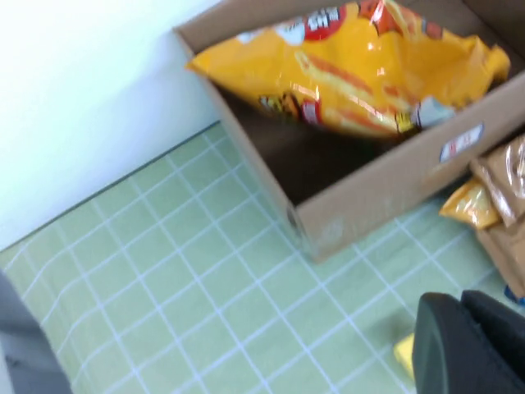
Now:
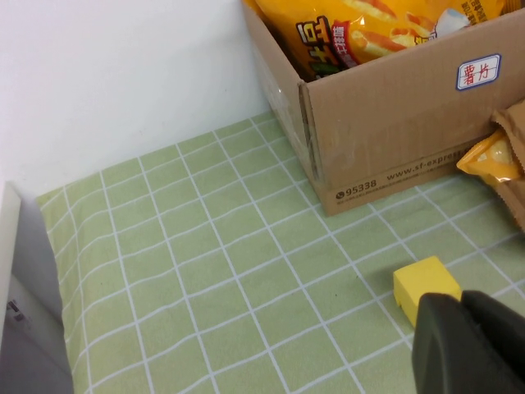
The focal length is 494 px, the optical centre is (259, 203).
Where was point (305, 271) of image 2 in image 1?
[305, 332]
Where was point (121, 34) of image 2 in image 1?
[47, 97]
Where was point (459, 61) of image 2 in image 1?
[444, 141]
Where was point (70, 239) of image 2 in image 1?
[52, 310]
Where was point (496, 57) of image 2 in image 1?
[479, 125]
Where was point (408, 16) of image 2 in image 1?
[385, 88]
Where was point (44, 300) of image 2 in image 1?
[26, 325]
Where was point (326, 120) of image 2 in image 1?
[317, 225]
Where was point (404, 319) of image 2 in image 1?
[404, 374]
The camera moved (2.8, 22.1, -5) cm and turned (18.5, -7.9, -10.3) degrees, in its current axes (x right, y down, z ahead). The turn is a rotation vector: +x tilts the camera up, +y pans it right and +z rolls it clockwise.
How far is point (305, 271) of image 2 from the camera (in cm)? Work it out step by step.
In image 1: (305, 332)
Lens distortion: small
Without the rotation = (305, 332) rotated by (-18.5, 7.9, 10.3) degrees = (344, 545)
Parallax in y = 545 - 271 = 274 px
Pixels from centre = 545 - 203 = 342 px
Depth = (focal length * move down - pixels from centre * move ahead) / parallax = (494 * 22.1 - 342 * (-5)) / 274 = (10917.4 - (-1710)) / 274 = 12627.4 / 274 = 46.1 cm
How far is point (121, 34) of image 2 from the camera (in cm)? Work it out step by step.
In image 1: (47, 97)
Lens distortion: small
Without the rotation = (47, 97) rotated by (-18.5, 7.9, 10.3) degrees = (135, 231)
Parallax in y = 231 - 34 = 197 px
Pixels from centre = 231 - 203 = 28 px
Depth = (focal length * move down - pixels from centre * move ahead) / parallax = (494 * 22.1 - 28 * (-5)) / 197 = (10917.4 - (-140)) / 197 = 11057.4 / 197 = 56.1 cm
